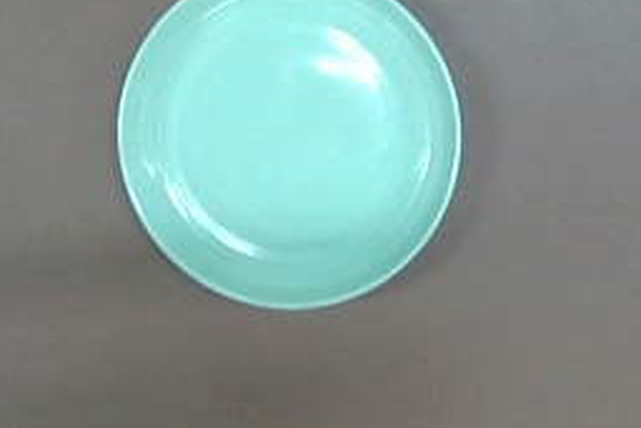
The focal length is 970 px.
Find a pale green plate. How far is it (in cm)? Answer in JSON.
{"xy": [286, 113], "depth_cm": 57.7}
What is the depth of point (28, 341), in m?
0.612
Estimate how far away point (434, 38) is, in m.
0.569
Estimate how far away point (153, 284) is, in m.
0.602
